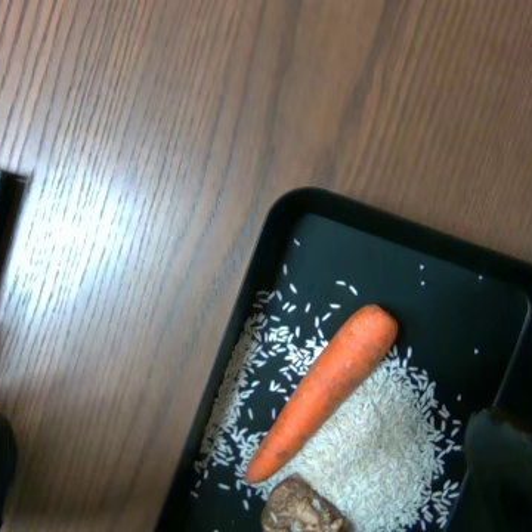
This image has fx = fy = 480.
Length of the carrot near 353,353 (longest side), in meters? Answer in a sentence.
Taking its longest dimension, the carrot near 353,353 measures about 0.136 meters.
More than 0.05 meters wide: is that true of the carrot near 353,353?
No
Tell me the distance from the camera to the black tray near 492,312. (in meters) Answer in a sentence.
From the viewpoint of this photo, the black tray near 492,312 is 0.298 meters away.
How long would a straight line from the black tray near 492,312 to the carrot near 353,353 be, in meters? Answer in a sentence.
Going straight from the black tray near 492,312 to the carrot near 353,353 covers 0.097 meters.
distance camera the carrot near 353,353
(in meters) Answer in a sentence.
The carrot near 353,353 sits 0.277 meters from the camera.
